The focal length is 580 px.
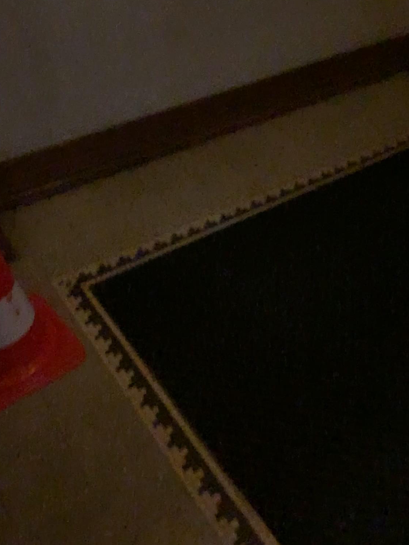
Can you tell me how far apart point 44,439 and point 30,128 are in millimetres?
1314

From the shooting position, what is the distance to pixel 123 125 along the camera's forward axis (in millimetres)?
2605

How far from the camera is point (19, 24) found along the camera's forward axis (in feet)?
6.93

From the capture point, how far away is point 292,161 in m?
2.71

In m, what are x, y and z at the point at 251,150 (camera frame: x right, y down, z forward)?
(0.23, -0.60, 2.79)

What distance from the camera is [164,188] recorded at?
2580 mm

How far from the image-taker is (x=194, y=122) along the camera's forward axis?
2.80 m

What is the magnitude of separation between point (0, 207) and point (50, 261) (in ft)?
1.38

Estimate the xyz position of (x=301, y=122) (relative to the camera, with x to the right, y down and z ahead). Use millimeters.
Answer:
(504, -783, 2974)

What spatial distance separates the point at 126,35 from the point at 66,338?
130 centimetres

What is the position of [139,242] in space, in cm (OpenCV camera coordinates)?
(-26, -12, 229)

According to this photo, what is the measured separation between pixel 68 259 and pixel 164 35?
107cm

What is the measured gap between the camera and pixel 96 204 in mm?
2505

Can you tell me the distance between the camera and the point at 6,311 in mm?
1672

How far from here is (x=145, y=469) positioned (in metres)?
1.56

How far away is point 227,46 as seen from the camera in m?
2.69

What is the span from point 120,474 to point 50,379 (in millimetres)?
408

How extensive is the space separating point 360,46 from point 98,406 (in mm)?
2502
